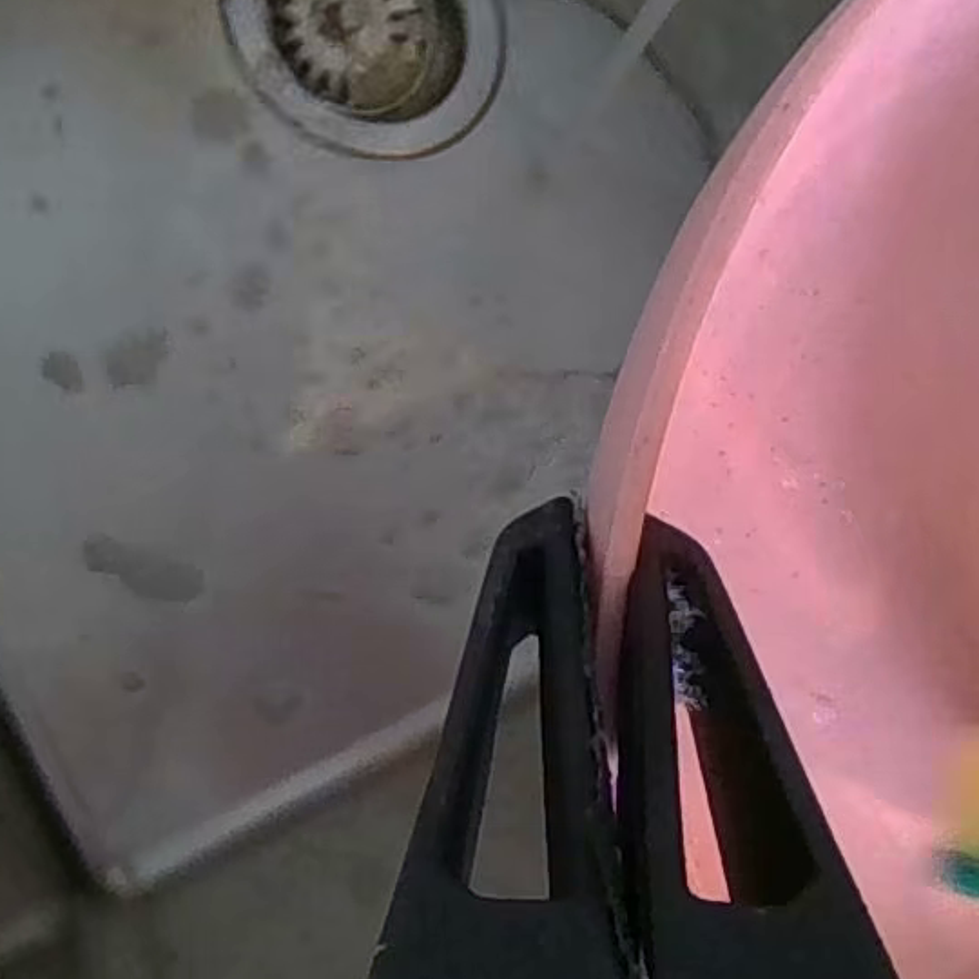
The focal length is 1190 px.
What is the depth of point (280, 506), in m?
0.420
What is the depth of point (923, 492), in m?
0.171
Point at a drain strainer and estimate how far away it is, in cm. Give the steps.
Position in the image: (359, 4)
Endpoints: (232, 43), (501, 43)
Span in pixels = 501 - 232 = 269 px
Physical span ≈ 10.6 cm
Distance = focal length × physical span / span in pixels = 1190 × 10.6 / 269 = 46.9 cm
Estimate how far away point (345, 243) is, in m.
0.437
